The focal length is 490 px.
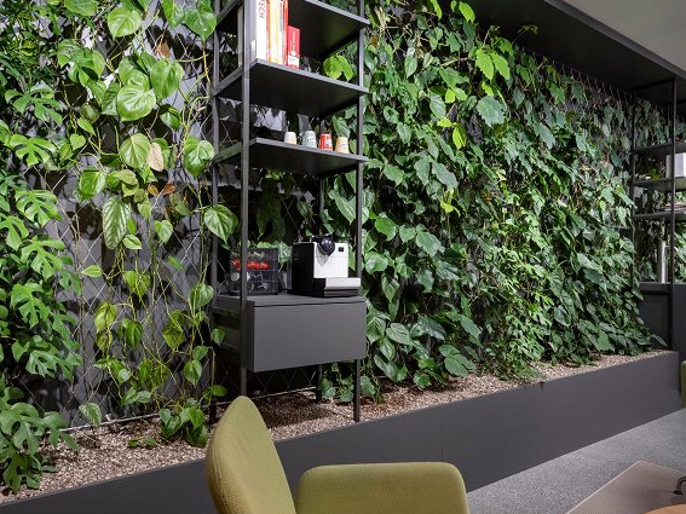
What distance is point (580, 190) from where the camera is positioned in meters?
4.19

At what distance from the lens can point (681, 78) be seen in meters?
4.59

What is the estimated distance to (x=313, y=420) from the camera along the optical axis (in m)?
2.31

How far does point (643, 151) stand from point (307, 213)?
379cm

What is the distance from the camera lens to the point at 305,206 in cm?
262

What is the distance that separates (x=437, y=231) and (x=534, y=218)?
2.66 ft

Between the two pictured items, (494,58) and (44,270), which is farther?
(494,58)

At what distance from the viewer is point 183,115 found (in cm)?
231

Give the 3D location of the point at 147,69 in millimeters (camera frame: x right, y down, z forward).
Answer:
(-850, -811, 2085)

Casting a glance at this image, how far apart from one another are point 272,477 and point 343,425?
122 cm

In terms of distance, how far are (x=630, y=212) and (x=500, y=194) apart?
1919 mm

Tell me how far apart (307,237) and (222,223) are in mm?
617

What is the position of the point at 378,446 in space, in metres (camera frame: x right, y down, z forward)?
(0.16, 0.88, 2.26)

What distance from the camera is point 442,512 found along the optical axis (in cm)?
121

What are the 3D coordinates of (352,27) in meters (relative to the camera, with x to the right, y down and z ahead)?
(0.04, -1.08, 2.32)

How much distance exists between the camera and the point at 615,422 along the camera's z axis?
11.5ft

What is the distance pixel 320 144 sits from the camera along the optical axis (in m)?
2.33

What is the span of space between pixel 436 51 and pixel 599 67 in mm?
1854

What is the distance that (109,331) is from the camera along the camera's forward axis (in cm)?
201

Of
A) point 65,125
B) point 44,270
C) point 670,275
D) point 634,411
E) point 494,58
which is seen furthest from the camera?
point 670,275

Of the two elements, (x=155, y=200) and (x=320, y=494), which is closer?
(x=320, y=494)

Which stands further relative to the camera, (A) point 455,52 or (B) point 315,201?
(A) point 455,52

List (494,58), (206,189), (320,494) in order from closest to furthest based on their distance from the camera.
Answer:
(320,494) < (206,189) < (494,58)
